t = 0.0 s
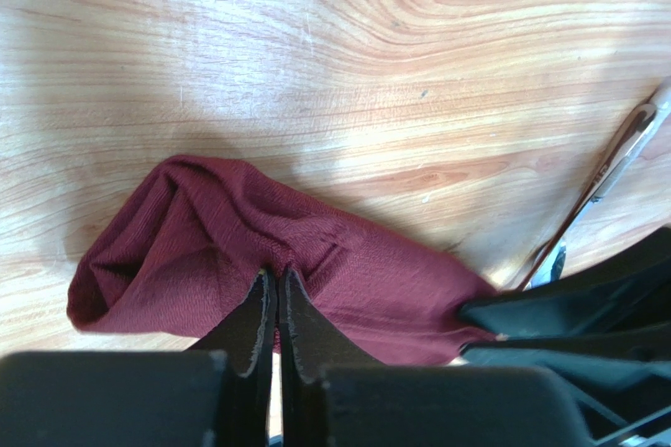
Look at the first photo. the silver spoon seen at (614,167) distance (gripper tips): 24.2 cm
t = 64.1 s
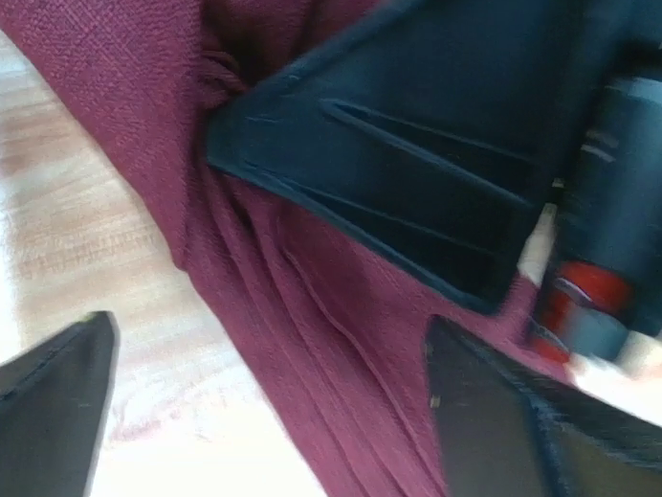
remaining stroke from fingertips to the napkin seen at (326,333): 2.5 cm
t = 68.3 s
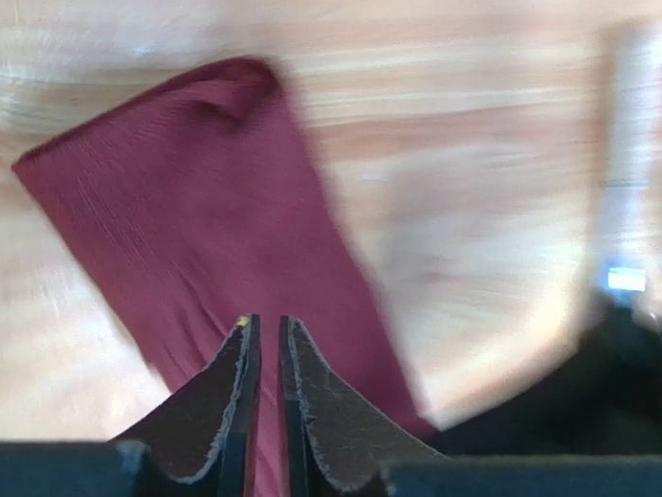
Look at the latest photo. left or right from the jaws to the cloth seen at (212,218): left
